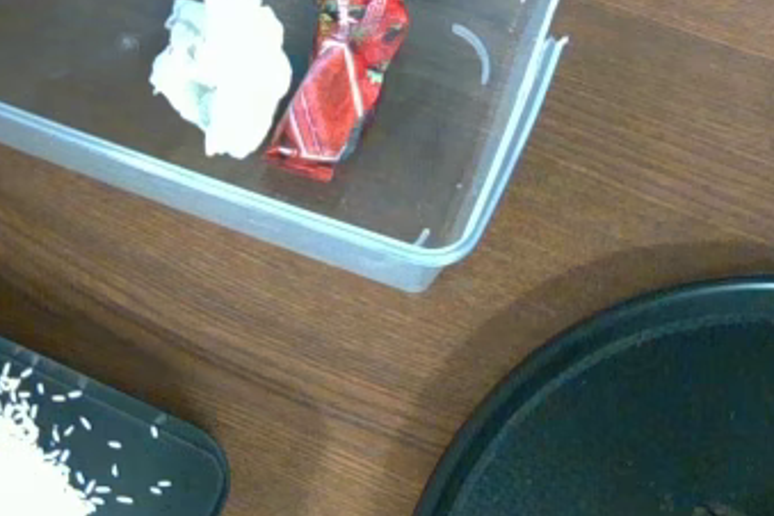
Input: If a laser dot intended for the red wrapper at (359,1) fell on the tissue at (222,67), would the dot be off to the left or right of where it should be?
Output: Left.
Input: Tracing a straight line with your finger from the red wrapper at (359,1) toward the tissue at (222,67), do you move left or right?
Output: Left.
